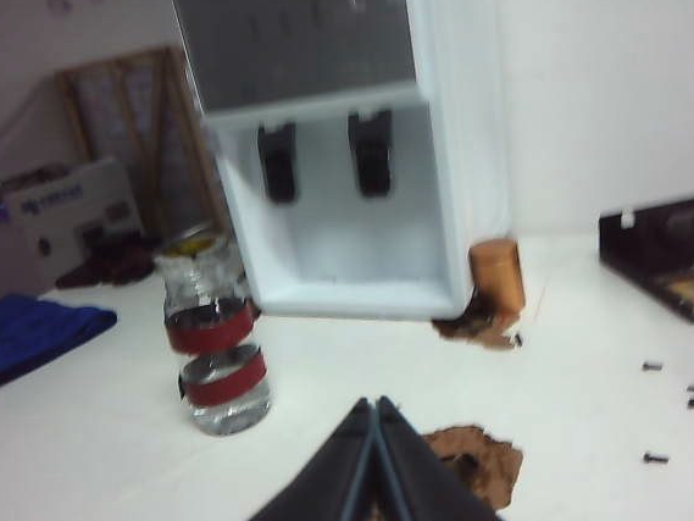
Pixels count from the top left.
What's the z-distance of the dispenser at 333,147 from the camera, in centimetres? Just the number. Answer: 55.9
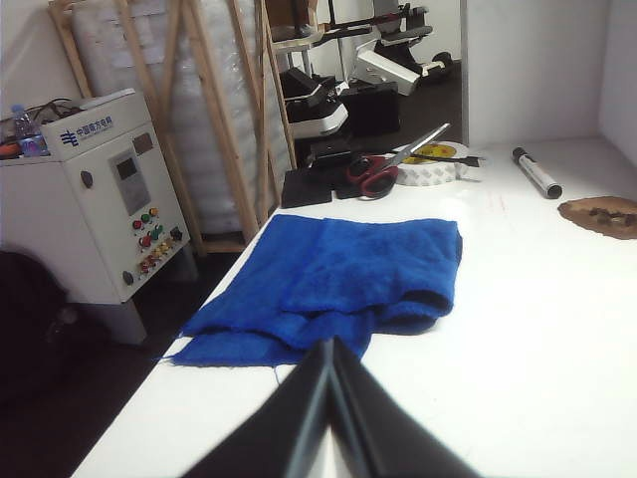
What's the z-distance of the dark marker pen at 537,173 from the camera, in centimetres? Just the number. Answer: 55.4
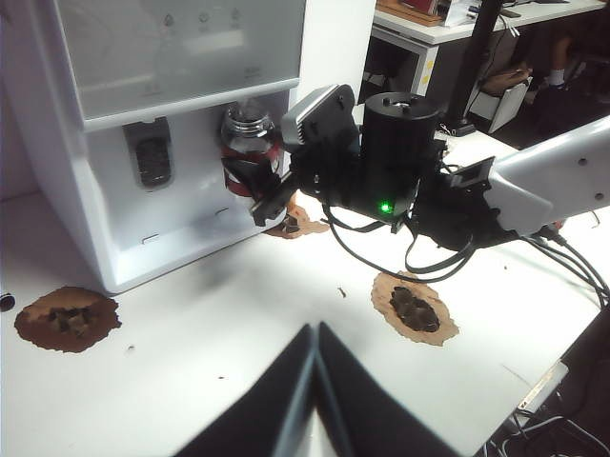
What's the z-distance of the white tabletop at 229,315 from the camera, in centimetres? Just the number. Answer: 49.4
